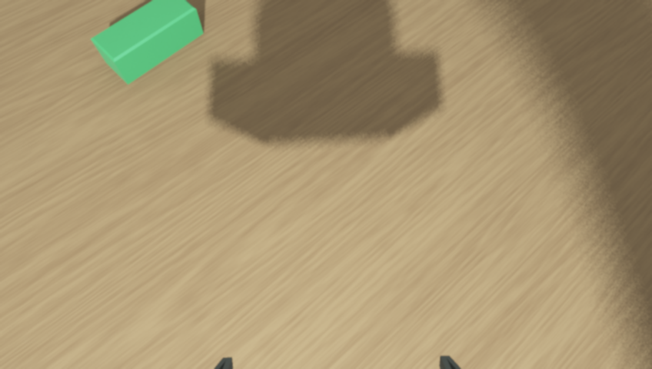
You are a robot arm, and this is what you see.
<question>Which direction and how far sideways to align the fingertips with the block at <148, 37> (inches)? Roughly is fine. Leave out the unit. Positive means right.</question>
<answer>-5</answer>
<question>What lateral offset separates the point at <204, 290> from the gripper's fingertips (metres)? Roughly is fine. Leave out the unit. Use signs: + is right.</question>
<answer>-0.08</answer>
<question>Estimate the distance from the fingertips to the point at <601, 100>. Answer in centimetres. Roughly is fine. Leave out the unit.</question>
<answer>33</answer>
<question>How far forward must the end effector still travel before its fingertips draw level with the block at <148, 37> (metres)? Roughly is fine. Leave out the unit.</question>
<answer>0.21</answer>
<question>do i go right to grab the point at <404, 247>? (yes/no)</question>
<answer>yes</answer>
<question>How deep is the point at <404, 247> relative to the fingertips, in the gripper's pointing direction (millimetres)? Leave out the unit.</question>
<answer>138</answer>
